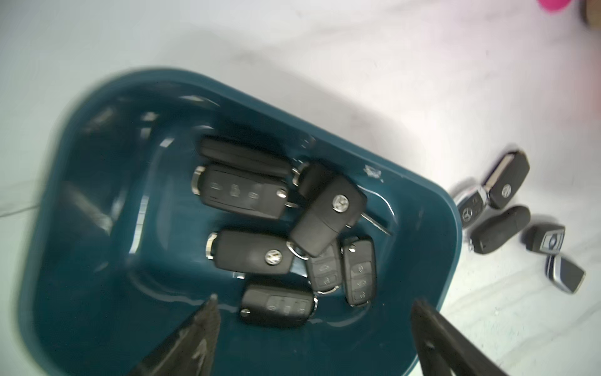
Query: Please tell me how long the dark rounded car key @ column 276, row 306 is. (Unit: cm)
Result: 6.3 cm.
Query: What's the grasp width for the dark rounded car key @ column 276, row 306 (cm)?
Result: 3.3 cm.
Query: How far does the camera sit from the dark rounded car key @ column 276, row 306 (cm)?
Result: 17.4 cm.
